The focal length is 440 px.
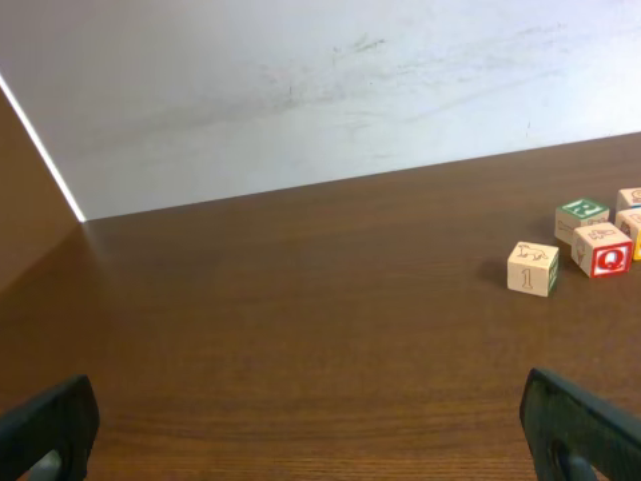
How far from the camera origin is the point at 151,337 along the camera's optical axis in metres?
0.413

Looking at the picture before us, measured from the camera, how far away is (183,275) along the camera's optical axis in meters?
0.501

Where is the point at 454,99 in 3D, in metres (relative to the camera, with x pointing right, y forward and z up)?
(0.173, 0.560, 0.181)

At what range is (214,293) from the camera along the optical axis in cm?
45.5

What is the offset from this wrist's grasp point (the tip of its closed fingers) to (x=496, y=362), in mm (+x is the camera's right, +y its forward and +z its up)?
(124, 206, -51)

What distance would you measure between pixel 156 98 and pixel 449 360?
0.528 m

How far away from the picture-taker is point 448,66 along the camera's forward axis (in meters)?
0.539

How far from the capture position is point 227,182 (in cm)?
66.6

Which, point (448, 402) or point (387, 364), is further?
point (387, 364)

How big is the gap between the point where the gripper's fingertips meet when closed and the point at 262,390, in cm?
24.8

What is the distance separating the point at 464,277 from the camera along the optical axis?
38.6cm

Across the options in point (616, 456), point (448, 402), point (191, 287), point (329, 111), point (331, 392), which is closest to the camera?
point (616, 456)

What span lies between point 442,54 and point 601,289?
338mm

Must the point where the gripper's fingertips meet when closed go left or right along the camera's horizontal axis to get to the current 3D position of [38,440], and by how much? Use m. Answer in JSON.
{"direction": "left", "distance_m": 0.047}

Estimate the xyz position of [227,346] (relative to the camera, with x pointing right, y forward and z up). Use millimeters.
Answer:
(-81, 377, -93)

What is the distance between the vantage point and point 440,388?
0.961 feet

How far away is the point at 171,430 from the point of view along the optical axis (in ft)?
1.021

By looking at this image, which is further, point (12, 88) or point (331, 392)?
point (12, 88)

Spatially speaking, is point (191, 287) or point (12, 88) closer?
point (191, 287)

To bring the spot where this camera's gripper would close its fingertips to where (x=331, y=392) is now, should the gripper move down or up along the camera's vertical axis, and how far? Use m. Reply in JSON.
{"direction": "down", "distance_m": 0.075}

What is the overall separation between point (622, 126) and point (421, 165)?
25.2 centimetres

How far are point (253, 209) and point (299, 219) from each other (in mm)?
96

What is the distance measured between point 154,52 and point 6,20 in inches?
8.42

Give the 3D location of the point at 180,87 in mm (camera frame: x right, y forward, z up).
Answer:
(-194, 599, 213)

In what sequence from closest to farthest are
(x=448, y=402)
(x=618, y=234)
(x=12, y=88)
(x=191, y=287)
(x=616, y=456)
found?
(x=616, y=456)
(x=448, y=402)
(x=618, y=234)
(x=191, y=287)
(x=12, y=88)

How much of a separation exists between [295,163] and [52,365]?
39.3cm

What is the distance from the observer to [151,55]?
22.87 inches
